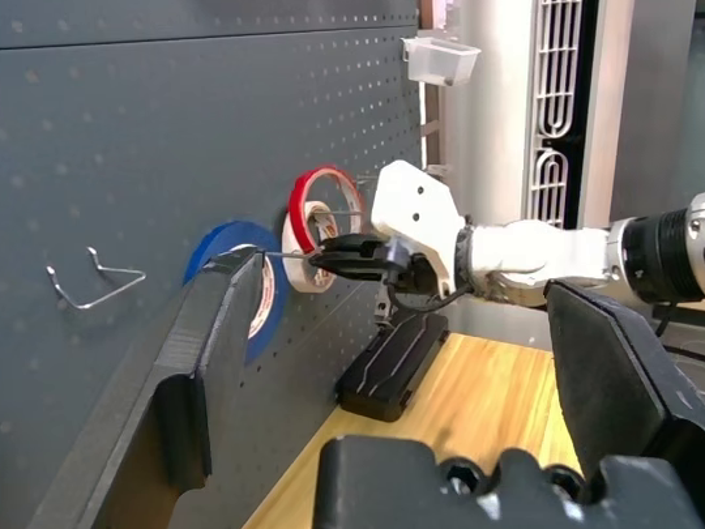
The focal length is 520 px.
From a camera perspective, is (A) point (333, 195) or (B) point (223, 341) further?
(A) point (333, 195)

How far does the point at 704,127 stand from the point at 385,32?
1.589m

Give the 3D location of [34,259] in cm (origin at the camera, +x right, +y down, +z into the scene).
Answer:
(-17.3, -0.3, 28.5)

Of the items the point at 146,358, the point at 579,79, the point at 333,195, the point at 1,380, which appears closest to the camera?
the point at 146,358

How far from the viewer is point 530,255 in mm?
388

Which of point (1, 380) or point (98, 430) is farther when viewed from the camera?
point (1, 380)

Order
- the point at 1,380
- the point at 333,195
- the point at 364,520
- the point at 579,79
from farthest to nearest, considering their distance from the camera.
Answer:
the point at 579,79 → the point at 333,195 → the point at 1,380 → the point at 364,520

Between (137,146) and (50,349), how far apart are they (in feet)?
0.441

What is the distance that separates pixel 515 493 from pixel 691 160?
6.870 feet

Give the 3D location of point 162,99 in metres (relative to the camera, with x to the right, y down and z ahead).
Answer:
(-0.129, -0.112, 0.350)

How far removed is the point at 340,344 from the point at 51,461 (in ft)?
1.032

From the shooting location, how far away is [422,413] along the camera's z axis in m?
0.595

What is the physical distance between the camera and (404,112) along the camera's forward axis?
0.689 meters

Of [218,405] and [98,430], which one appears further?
[218,405]

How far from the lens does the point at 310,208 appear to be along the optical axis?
47.9 cm

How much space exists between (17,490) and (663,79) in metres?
1.659

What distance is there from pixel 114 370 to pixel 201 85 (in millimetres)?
208

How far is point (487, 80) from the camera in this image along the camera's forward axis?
2.735 ft

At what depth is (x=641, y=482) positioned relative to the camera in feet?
0.212

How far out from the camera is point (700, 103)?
5.483 feet

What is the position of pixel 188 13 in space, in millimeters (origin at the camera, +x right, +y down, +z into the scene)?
(-117, -179, 366)

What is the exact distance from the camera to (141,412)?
0.261 ft

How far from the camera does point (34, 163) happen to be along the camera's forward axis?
28.3cm
